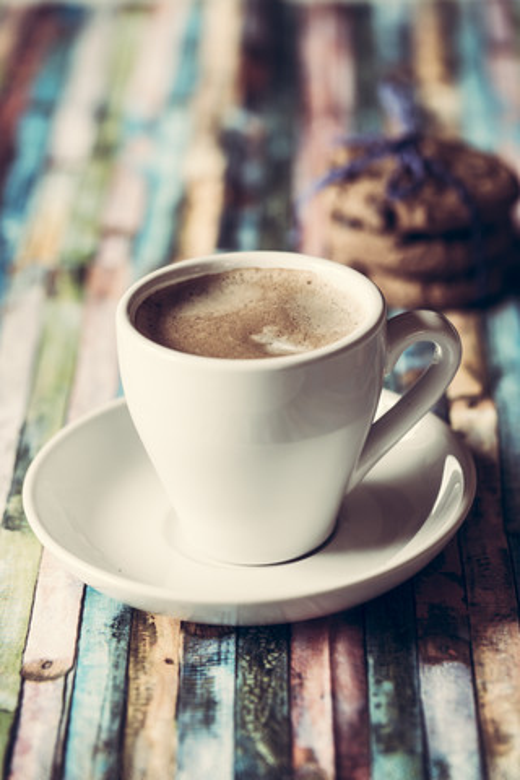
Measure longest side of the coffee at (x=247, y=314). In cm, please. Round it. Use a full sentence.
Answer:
Taking its longest dimension, the coffee at (x=247, y=314) measures about 6 cm.
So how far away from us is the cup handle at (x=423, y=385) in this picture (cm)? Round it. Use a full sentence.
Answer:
The camera is separated from the cup handle at (x=423, y=385) by 41 cm.
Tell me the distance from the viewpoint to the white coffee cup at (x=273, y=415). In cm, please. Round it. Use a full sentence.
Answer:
Seen from the camera, the white coffee cup at (x=273, y=415) lies at a depth of 37 cm.
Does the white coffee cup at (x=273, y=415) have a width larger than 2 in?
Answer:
Yes
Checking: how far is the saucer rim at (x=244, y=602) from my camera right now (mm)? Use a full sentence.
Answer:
The saucer rim at (x=244, y=602) lies at roughly 364 mm from the camera.
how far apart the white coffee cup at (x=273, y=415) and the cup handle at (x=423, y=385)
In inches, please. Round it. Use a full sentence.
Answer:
The Euclidean distance from the white coffee cup at (x=273, y=415) to the cup handle at (x=423, y=385) measures 2 in.
